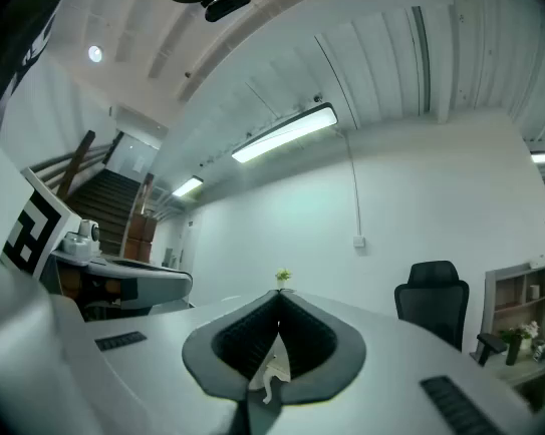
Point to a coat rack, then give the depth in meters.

not in view

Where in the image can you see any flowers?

(283, 277)

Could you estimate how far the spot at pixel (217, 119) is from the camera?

roughly 1.57 metres

